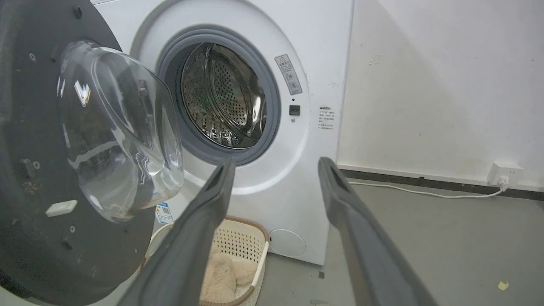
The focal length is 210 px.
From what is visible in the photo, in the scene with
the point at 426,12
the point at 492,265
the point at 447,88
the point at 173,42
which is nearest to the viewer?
the point at 173,42

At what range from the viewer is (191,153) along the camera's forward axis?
0.591 m

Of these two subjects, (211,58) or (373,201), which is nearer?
(211,58)

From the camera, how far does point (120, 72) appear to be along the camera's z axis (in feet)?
0.953

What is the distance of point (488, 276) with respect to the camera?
21.77 inches

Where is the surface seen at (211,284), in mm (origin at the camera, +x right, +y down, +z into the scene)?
(-138, 314, 480)

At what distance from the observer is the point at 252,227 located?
1.932 ft

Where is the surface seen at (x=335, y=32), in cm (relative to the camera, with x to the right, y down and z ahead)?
(10.7, -19.6, 34.2)

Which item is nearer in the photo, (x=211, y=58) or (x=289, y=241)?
(x=289, y=241)

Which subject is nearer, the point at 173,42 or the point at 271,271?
the point at 173,42

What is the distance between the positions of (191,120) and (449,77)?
2.999 feet

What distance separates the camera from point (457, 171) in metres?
0.864

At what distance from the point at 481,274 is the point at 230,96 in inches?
39.04

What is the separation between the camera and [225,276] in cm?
51.0

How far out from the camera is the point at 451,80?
2.421 feet

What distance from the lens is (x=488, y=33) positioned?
648mm

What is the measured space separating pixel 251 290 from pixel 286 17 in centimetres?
52.4

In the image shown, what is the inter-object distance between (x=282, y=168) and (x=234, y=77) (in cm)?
48.8

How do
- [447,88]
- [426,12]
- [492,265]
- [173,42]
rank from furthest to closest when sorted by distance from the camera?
1. [447,88]
2. [426,12]
3. [492,265]
4. [173,42]

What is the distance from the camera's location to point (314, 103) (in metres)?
0.402

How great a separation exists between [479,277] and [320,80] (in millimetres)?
725

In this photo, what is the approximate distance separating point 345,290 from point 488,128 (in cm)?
82.7

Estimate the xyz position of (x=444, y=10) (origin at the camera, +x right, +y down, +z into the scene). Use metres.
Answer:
(0.575, -0.462, 0.654)
